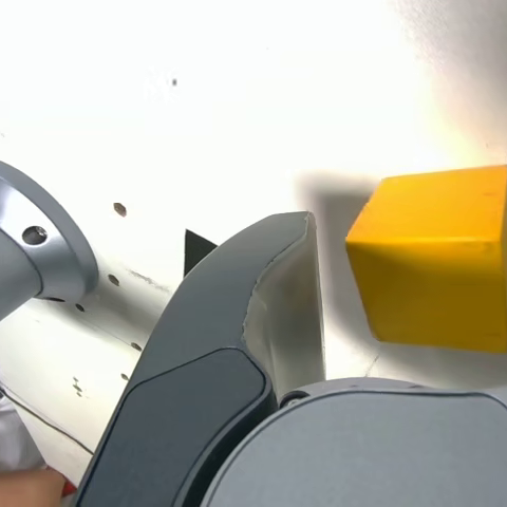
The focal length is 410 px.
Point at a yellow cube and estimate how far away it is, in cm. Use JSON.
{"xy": [430, 242], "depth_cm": 10.4}
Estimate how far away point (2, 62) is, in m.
0.187
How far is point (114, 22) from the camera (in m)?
0.151
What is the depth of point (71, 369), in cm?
40.3
